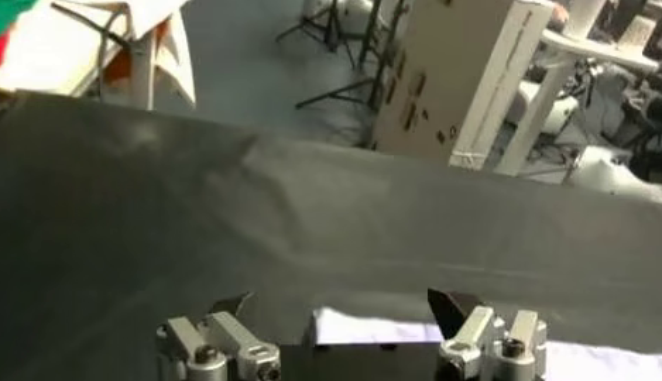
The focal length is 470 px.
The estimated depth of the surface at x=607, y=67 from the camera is 2073 mm.
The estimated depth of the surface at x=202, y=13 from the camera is 3246 mm.
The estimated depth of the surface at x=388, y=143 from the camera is 1877 mm.
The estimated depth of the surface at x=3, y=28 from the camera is 461 mm.
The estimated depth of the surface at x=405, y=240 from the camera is 378 mm.
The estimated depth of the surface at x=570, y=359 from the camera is 315 mm.
